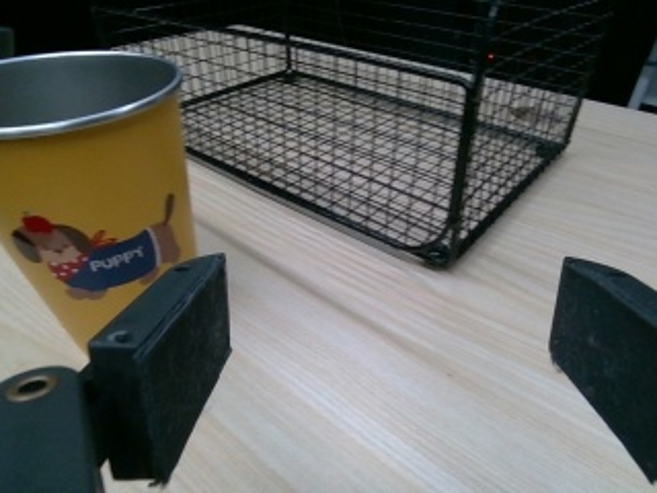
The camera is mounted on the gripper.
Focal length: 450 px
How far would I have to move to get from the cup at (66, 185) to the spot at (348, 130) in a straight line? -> The straight-line distance between the cup at (66, 185) and the spot at (348, 130) is 288 mm.
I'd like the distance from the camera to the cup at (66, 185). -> The cup at (66, 185) is at a depth of 140 mm.
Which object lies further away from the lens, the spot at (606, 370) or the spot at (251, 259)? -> Between the spot at (606, 370) and the spot at (251, 259), the more distant from the lens is the spot at (251, 259).
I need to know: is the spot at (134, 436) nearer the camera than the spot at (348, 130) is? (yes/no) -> yes
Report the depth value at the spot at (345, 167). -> The spot at (345, 167) is at a depth of 338 mm.
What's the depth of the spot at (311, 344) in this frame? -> The spot at (311, 344) is at a depth of 208 mm.
